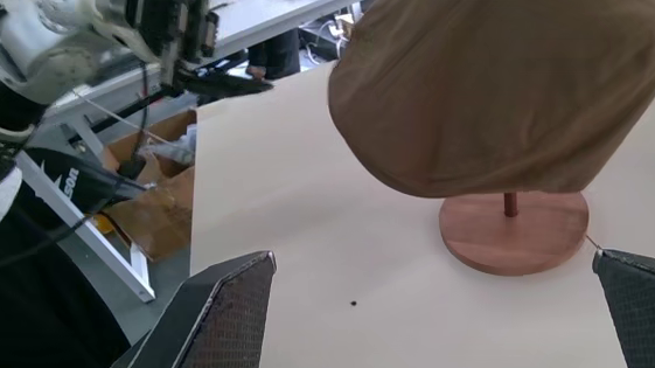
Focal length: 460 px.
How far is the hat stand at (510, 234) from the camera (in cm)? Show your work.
Physical span ≈ 12.9 cm
Endpoints: (441, 234), (585, 234)
Span in the image = 585 - 441 = 144 px
Depth = focal length · physical span / span in the image = 460 · 12.9 / 144 = 41.2 cm
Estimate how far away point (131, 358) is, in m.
0.06
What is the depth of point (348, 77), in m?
0.34
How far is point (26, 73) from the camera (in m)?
0.36
